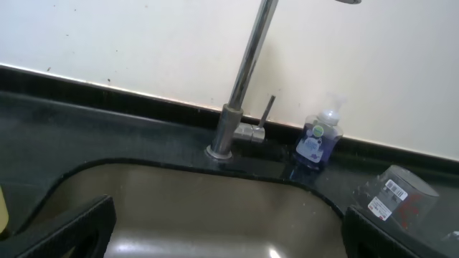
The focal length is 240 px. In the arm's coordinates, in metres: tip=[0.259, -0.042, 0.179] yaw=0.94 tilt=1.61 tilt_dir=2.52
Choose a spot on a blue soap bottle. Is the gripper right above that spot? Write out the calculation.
Blue soap bottle: at (317, 140)
Going straight down, the gripper lands: below the image
Offset right in the image ≈ 0.206 m
Offset up in the image ≈ 0.346 m
Image right, in the arm's axes = (cos(yaw), sin(yaw)) = (cos(0.94), sin(0.94)) = (0.590, 0.808)
Image up, in the arm's axes = (-sin(yaw), cos(yaw)) = (-0.808, 0.590)
Move = offset right × image right + offset up × image up = 0.206 × (0.590, 0.808) + 0.346 × (-0.808, 0.590) = (-0.158, 0.371) m
Goal = tip + move = (0.259, -0.042) + (-0.158, 0.371) = (0.101, 0.329) m
Distance to move = √((-0.158)² + 0.371²) = 0.403 m
Lined up (within 0.02 m)? 0.403 ≥ 0.02, so no
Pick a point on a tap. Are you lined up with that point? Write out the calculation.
Tap: at (241, 93)
Going straight down, the gripper lands: below the image
Offset right in the image ≈ 0.025 m
Offset up in the image ≈ 0.297 m
Image right, in the arm's axes = (cos(yaw), sin(yaw)) = (cos(0.94), sin(0.94)) = (0.590, 0.808)
Image up, in the arm's axes = (-sin(yaw), cos(yaw)) = (-0.808, 0.590)
Move = offset right × image right + offset up × image up = 0.025 × (0.590, 0.808) + 0.297 × (-0.808, 0.590) = (-0.225, 0.195) m
Goal = tip + move = (0.259, -0.042) + (-0.225, 0.195) = (0.034, 0.153) m
Distance to move = √((-0.225)² + 0.195²) = 0.298 m
Lined up (within 0.02 m)? 0.298 ≥ 0.02, so no
